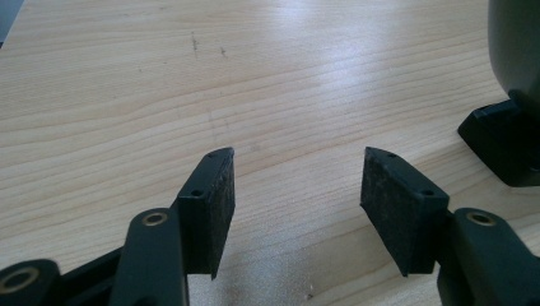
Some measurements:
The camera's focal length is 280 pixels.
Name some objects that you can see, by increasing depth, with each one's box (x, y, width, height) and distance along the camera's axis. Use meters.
dark gray rounded object: [489, 0, 51, 120], 0.095 m
black plastic block: [458, 99, 82, 88], 0.142 m

